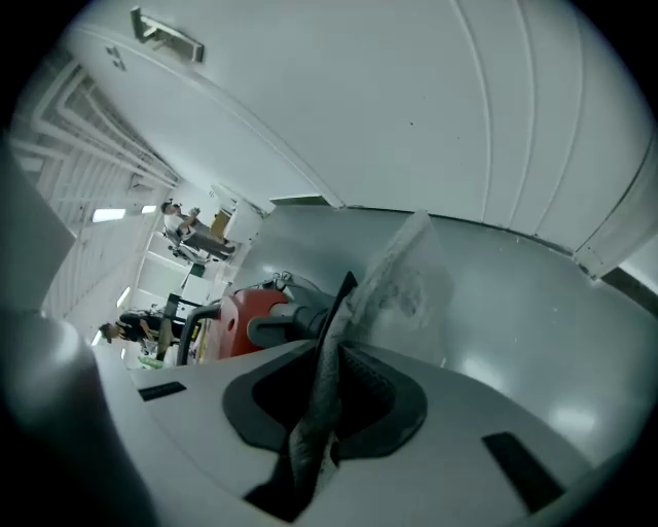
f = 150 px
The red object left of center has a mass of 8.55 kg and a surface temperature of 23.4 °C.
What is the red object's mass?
The red object's mass is 8.55 kg.
Between the surface at (339, 125) and the surface at (245, 129), which is further from where the shot was taken?
The surface at (245, 129), it's more distant.
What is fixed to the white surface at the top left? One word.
Handle
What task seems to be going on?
Picking up or handling a translucent bag-like item
Which is further off, the point seen at (280, 322) or the surface at (372, 143)?
That's the surface at (372, 143).
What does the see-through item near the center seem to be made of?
It seems to be made of thin, clear plastic.
How far back from the lens is the surface at (434, 173)?
It's roughly 31.3 cm from the lens.
What's the camera depth reading for the surface at (245, 130)?
48.5 cm from the camera.
